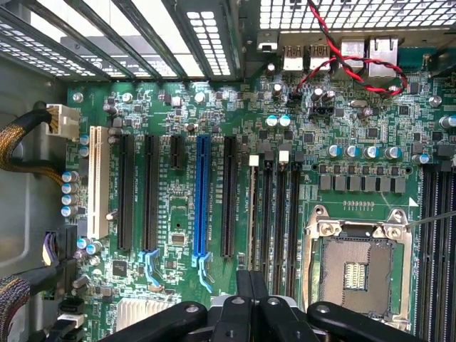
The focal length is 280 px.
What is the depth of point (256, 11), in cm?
15.4
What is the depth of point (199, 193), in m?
0.211
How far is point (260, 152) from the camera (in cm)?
21.0
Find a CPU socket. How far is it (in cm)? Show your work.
Pixel: (356, 266)
Opposite edges: (303, 265), (410, 270)
Size in pixels = sqrt((410 - 303)**2 + (270 - 265)**2) = 107 px
True size ~ 7.7 cm
Depth = focal length * true size / size in pixels = 280 * 7.7 / 107 = 20.1 cm
